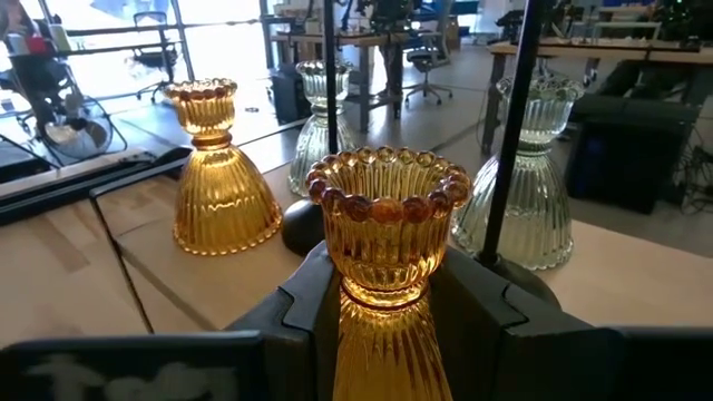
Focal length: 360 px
- the spot at pixel (x=177, y=52) camera range (centimetres): 437
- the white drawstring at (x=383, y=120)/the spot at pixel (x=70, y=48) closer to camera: not in view
- the spot at pixel (x=57, y=40) range from camera (centimetres): 335
